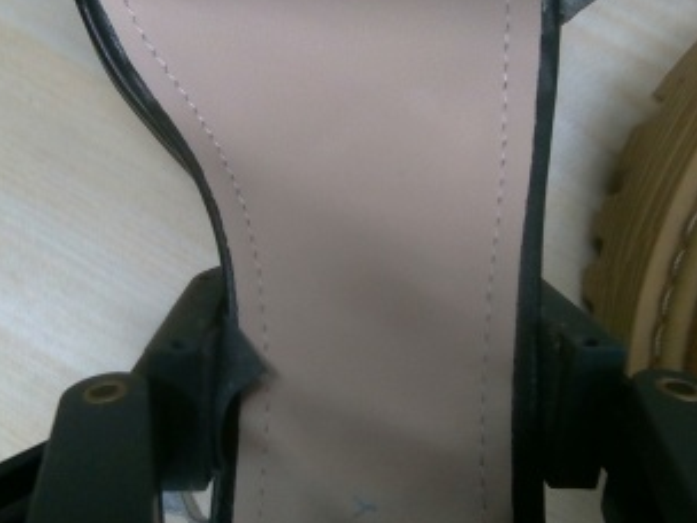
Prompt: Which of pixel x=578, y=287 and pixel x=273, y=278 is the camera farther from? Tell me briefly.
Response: pixel x=578, y=287

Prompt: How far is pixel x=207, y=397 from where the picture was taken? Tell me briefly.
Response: Pixel x=207, y=397 sits about 7.3 cm away.

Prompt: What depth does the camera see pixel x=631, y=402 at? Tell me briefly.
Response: Depth: 6.9 cm.

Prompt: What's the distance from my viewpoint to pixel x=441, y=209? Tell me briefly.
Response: Roughly 7.8 cm.

